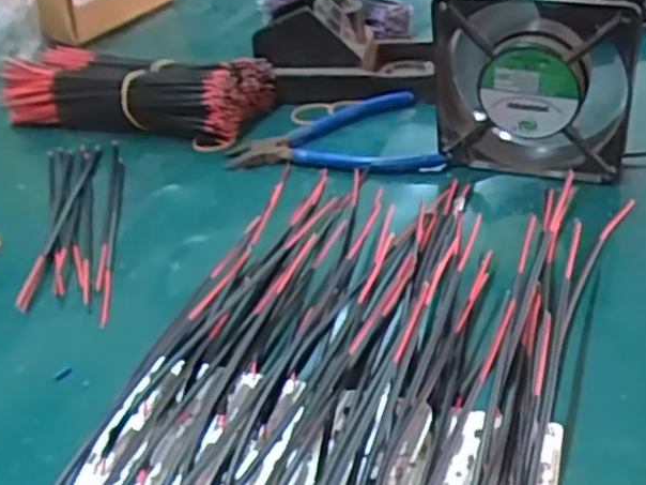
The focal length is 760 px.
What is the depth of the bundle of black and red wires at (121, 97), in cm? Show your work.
Opposite edges: (0, 88), (274, 106)
Real size ~ 21.4 cm
Apparent size = sqrt((274 - 0)**2 + (106 - 88)**2) = 275 px
Distance from the camera = focal length * real size / apparent size = 760 * 21.4 / 275 = 59.1 cm
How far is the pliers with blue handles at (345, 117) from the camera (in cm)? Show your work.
Opposite edges: (229, 155), (444, 155)
Real size ~ 15.3 cm
Apparent size = 444 - 229 = 215 px
Distance from the camera = focal length * real size / apparent size = 760 * 15.3 / 215 = 54.1 cm
